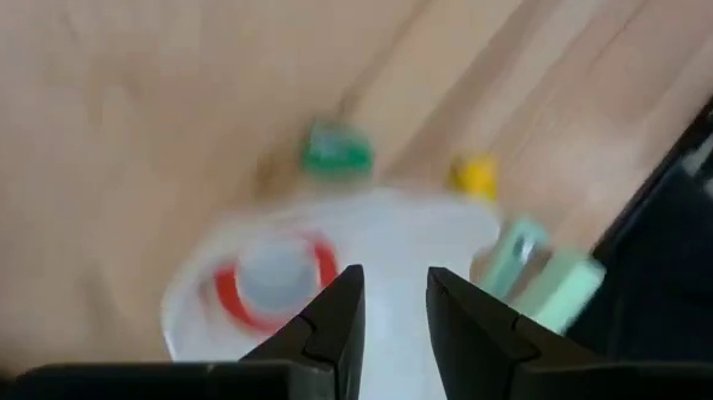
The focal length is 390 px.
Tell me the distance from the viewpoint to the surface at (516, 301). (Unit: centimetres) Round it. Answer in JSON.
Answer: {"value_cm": 27}
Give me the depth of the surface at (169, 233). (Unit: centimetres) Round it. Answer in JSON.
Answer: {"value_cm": 20}
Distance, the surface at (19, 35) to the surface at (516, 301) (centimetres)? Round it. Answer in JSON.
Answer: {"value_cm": 30}
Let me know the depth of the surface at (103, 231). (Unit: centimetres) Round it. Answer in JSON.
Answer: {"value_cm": 19}
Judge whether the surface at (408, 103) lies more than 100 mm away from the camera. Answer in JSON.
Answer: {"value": true}
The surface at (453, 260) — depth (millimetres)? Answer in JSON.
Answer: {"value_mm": 257}
